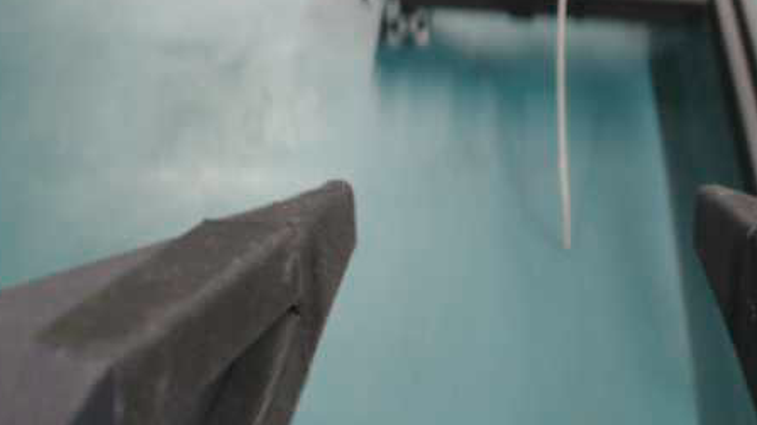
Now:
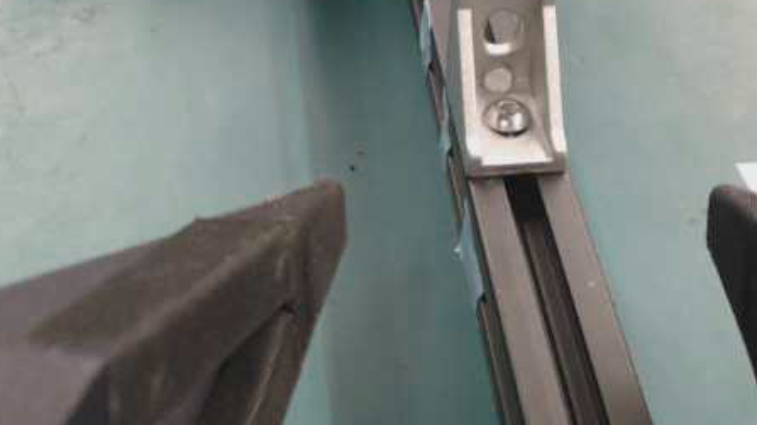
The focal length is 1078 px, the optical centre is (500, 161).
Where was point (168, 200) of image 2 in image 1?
[607, 300]
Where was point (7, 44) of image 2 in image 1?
[504, 191]
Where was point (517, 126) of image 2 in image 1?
out of view
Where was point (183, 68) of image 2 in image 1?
[606, 216]
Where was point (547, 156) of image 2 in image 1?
out of view
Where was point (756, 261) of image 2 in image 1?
on the gripper
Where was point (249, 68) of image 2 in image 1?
[644, 219]
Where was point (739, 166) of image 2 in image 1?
out of view
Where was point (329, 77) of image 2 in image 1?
[691, 230]
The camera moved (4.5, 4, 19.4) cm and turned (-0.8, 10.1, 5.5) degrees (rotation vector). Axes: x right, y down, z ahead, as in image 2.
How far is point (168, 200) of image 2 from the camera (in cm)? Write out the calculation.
Same point in image 1: (607, 300)
Lens distortion: small
With the camera's turn undone = (607, 300) rotated by (0.8, -10.1, -5.5) degrees = (429, 283)
Parallax in x = 429 - 168 = 261 px
Pixels from centre = 429 - 500 = -71 px
Depth = (focal length * move right - pixels from centre * move ahead) / parallax = (1078 * 4.5 - (-71) * 19.4) / 261 = (4851 - (-1377.4)) / 261 = 6228.4 / 261 = 23.9 cm
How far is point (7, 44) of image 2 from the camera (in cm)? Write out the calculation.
Same point in image 1: (504, 191)
Lens distortion: small
With the camera's turn undone = (504, 191) rotated by (0.8, -10.1, -5.5) degrees = (315, 185)
Parallax in x = 315 - 7 = 308 px
Pixels from centre = 315 - 500 = -185 px
Depth = (focal length * move right - pixels from centre * move ahead) / parallax = (1078 * 4.5 - (-185) * 19.4) / 308 = (4851 - (-3589)) / 308 = 8440 / 308 = 27.4 cm
